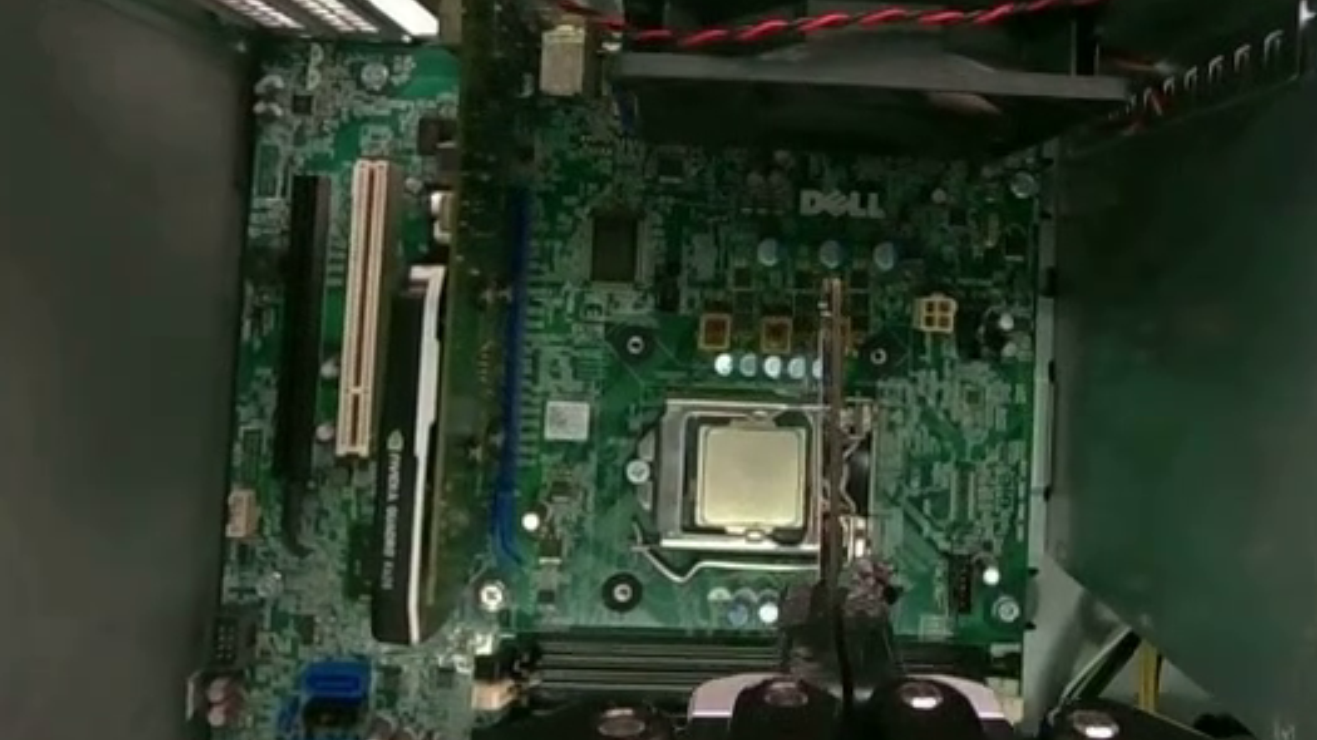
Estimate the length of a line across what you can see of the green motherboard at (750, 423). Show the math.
Real size ≈ 24.3 cm
Edge pixels: (239, 395), (1033, 440)
Size in pixels = sqrt((1033 - 239)^2 + (440 - 395)^2) = 795 px
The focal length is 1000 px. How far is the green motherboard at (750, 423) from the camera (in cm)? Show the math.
Depth = focal length * real size / size in pixels = 1000 * 24.3 / 795 = 30.6 cm
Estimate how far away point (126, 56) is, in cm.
24.3
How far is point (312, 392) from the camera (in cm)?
29.3
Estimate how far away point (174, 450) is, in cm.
26.8
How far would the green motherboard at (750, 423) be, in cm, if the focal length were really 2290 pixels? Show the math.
Depth = focal length * real size / size in pixels = 2290 * 24.3 / 795 = 70.0 cm
